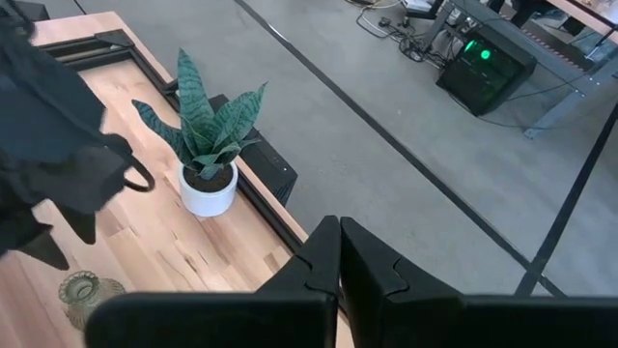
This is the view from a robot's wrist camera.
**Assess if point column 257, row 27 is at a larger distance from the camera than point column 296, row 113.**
yes

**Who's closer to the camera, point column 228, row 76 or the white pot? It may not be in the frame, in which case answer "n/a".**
white pot

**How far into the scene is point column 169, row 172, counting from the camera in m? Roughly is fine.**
0.6

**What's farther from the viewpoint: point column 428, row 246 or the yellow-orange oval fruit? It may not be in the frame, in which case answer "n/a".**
n/a

